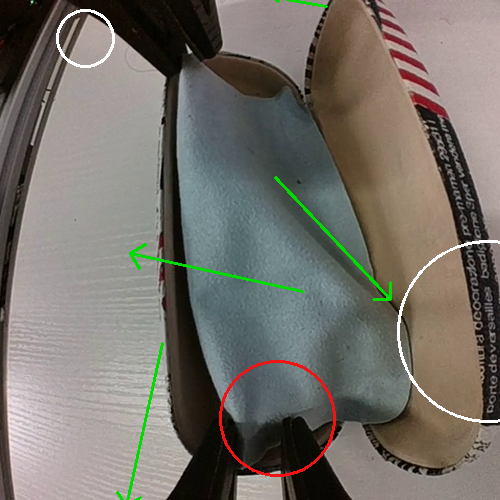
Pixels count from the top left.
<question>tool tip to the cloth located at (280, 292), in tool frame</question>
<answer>right: 0.6 cm; up: 3.4 cm; forward: 2.4 cm</answer>
